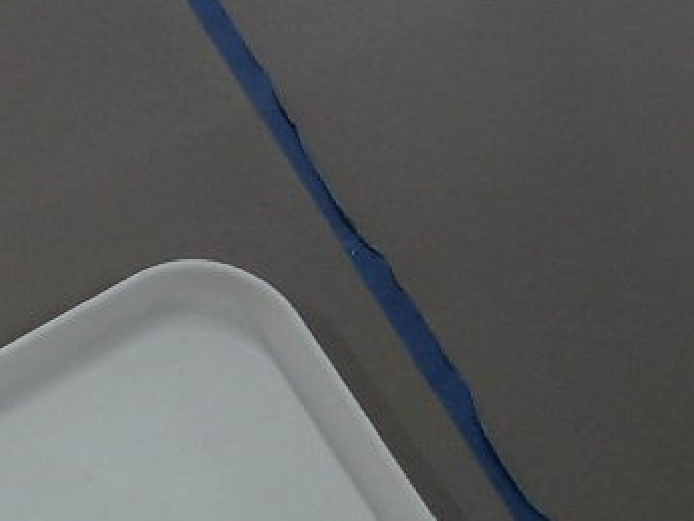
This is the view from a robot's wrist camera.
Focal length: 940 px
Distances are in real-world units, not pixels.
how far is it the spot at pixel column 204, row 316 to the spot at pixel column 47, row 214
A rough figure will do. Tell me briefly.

0.06 m or so.

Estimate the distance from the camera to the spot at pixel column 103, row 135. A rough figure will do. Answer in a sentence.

That's 0.29 m.

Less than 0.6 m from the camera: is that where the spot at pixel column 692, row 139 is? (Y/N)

Y.

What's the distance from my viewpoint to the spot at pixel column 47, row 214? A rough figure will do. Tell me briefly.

Roughly 0.28 m from the viewpoint.

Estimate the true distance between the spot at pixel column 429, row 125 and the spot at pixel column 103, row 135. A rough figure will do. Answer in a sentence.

They're about 0.11 m apart.

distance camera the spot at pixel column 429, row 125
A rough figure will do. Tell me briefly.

Around 0.31 m.

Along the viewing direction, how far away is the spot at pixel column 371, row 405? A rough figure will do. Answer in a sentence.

Its depth is about 0.27 m.

